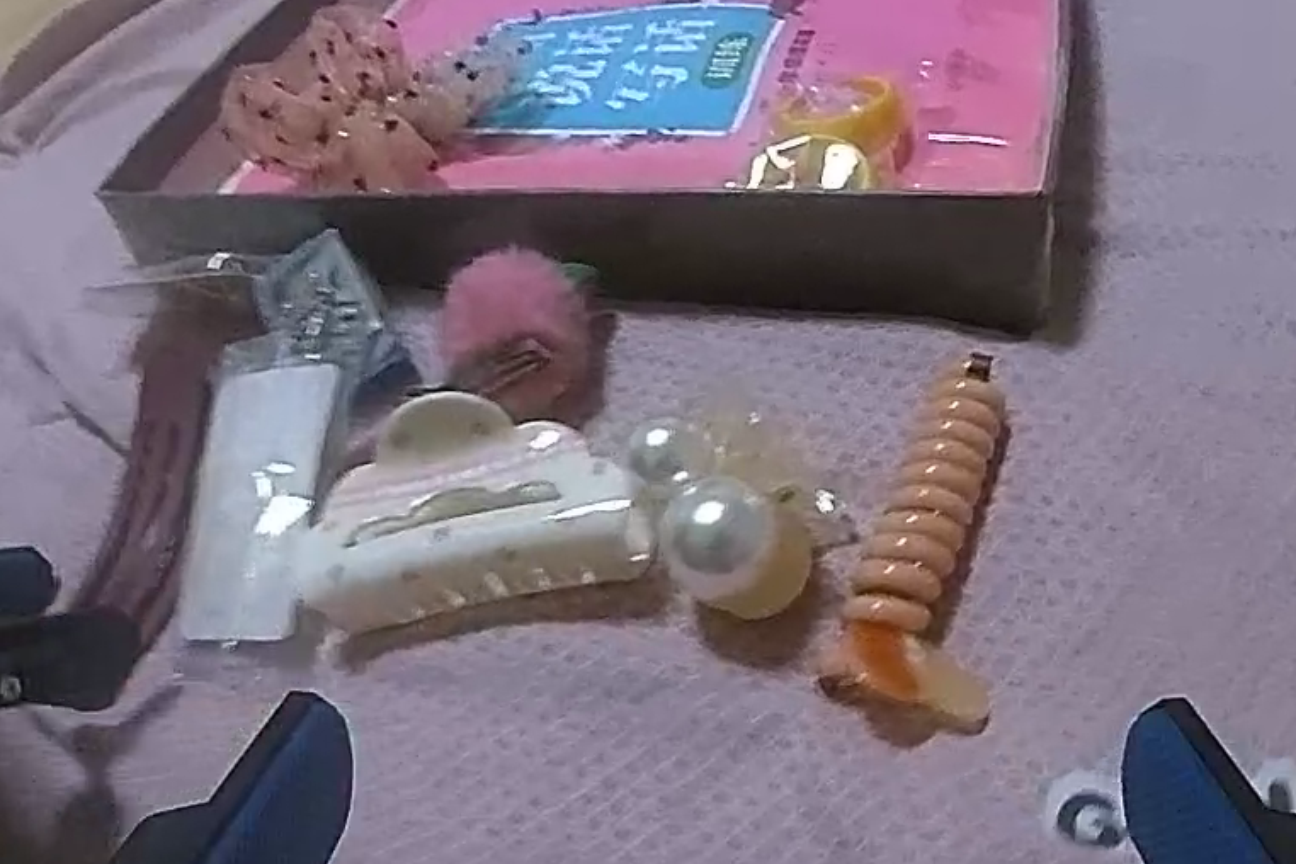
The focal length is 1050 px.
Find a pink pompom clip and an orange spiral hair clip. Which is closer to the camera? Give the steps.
Pink pompom clip: at (512, 306), depth: about 23.4 cm
Orange spiral hair clip: at (910, 560), depth: about 20.1 cm
Depths: 20.1 < 23.4
Answer: orange spiral hair clip
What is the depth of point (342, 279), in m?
0.265
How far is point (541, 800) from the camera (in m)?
0.187
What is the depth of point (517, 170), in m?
0.322
